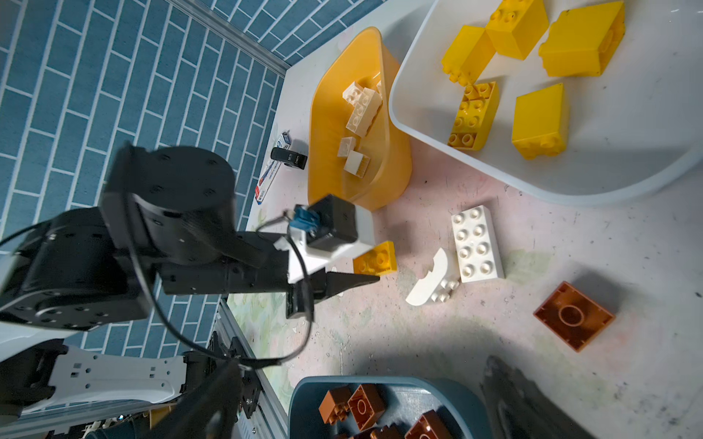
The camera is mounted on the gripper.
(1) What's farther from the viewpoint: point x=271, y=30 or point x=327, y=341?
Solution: Point x=271, y=30
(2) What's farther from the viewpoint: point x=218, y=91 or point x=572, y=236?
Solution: Point x=218, y=91
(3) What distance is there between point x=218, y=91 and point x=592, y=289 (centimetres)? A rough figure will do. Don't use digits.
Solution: Eighty-eight centimetres
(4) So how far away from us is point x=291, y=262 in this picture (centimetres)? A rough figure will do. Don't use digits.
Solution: Twenty-one centimetres
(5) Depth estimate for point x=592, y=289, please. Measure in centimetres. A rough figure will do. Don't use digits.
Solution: Eighteen centimetres
